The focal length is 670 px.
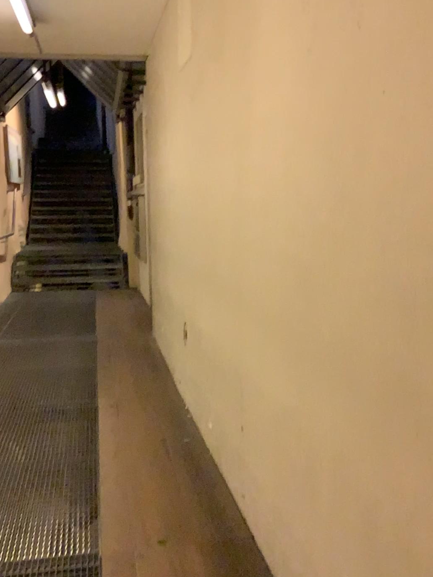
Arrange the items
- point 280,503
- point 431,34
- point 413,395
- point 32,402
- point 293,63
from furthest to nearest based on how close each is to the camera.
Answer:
point 32,402, point 280,503, point 293,63, point 413,395, point 431,34

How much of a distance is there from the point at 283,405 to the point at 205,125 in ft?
5.58

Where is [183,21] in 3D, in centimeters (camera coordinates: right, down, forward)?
(-19, -157, 393)

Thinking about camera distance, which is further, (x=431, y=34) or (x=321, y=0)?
(x=321, y=0)

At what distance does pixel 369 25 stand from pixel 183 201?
2.59 meters

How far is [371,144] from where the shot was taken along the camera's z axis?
56.6 inches

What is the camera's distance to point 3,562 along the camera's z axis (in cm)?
250

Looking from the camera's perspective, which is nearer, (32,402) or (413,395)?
(413,395)

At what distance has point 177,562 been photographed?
2.46m

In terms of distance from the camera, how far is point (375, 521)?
1.47 metres

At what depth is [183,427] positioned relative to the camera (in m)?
3.97

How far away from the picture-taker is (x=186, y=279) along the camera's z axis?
3.88 meters

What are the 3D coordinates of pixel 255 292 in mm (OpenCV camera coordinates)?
(139, 14, 2374)

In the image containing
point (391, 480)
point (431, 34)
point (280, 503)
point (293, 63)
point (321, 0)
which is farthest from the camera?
point (280, 503)

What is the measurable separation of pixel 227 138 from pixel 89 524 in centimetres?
172

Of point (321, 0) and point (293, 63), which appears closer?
point (321, 0)

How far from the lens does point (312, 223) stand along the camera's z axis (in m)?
1.82

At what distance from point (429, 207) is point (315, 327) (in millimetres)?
655

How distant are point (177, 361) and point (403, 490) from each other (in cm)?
324

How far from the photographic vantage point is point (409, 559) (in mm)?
1310

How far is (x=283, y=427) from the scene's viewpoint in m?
2.10

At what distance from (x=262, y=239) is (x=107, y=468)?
1.69 meters

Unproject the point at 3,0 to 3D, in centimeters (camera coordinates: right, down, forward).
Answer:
(-119, -162, 374)
